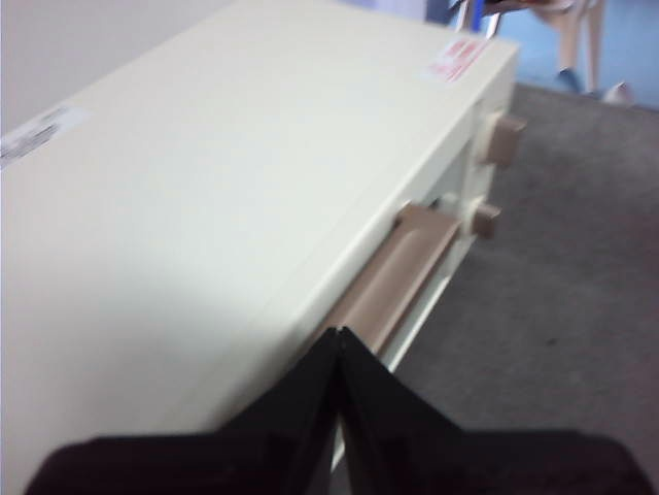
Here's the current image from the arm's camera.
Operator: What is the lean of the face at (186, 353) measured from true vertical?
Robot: Approximately 89°.
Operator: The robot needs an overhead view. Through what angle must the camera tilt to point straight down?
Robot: Approximately 42°.
